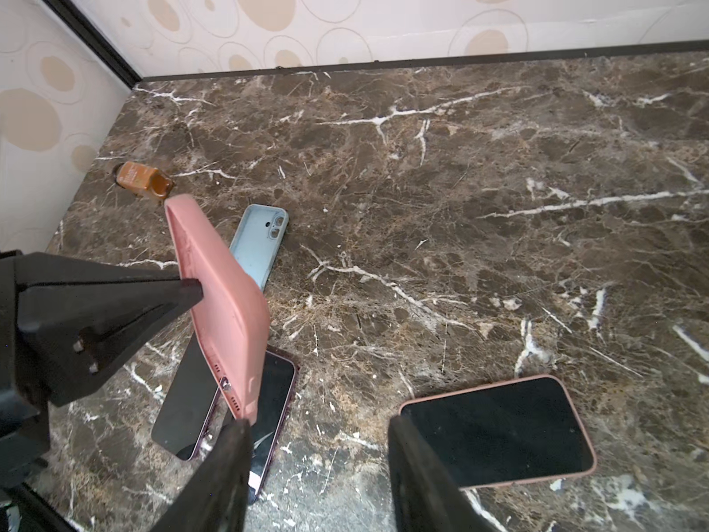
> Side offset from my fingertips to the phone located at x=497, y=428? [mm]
right 164
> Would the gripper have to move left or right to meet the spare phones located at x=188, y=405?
left
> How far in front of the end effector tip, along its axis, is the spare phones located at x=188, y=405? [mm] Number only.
199
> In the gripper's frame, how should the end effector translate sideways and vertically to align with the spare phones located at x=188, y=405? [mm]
left 162 and down 232
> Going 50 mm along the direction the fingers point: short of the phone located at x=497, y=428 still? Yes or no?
Yes.
